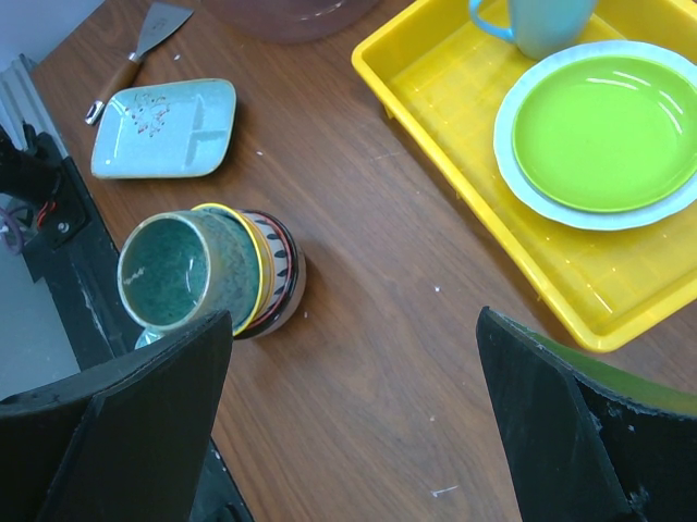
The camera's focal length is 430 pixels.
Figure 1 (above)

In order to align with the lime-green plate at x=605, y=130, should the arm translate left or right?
Right, judging by the image.
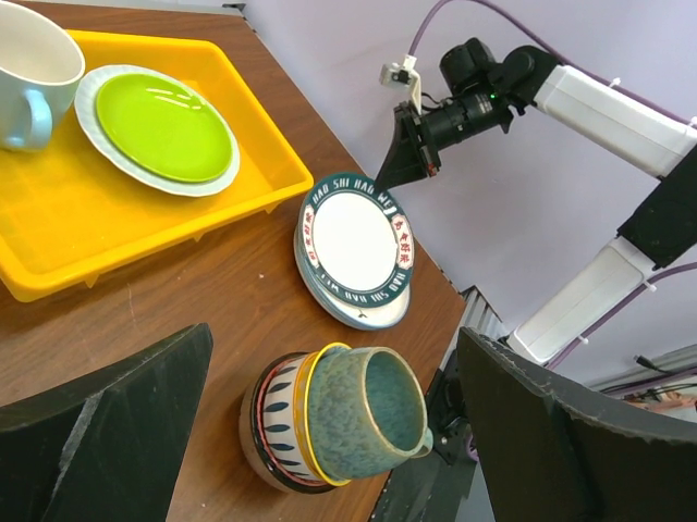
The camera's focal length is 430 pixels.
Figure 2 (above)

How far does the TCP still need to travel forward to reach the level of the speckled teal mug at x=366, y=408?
Approximately 2.0 in.
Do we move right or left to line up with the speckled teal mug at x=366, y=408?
The answer is right.
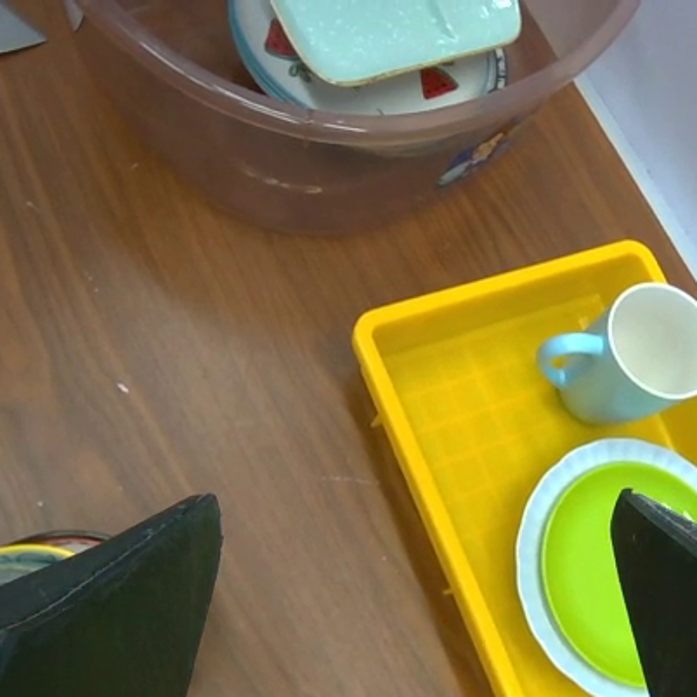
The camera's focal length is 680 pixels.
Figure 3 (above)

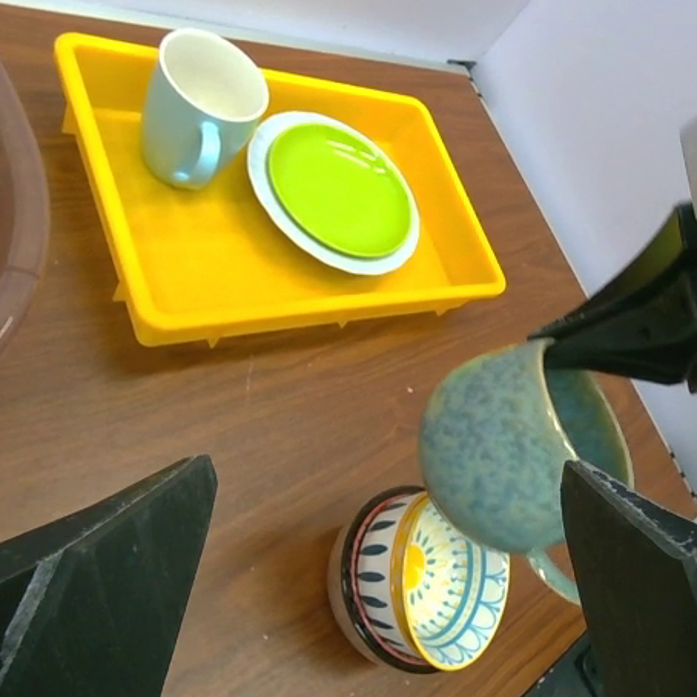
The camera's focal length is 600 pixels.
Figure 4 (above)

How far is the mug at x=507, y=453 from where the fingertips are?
The gap is 5.4 in.
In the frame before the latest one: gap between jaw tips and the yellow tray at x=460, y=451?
13.7 in from the fingertips.
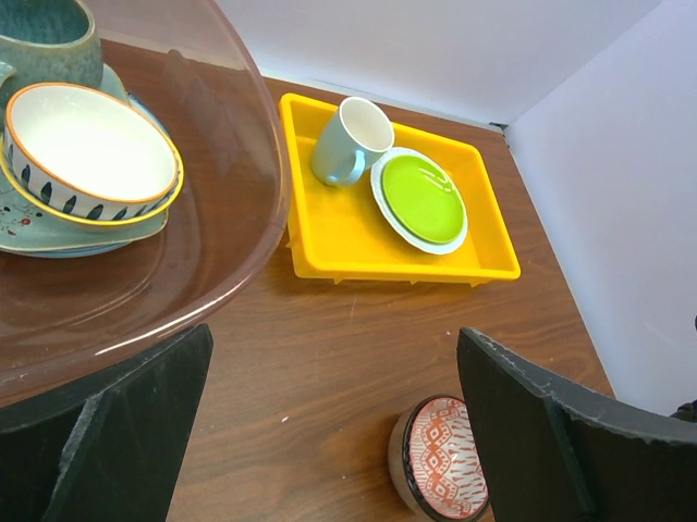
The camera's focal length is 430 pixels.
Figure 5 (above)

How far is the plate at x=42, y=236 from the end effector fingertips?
11.5 in.
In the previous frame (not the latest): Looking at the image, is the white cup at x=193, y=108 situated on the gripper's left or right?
From what I can see, left.
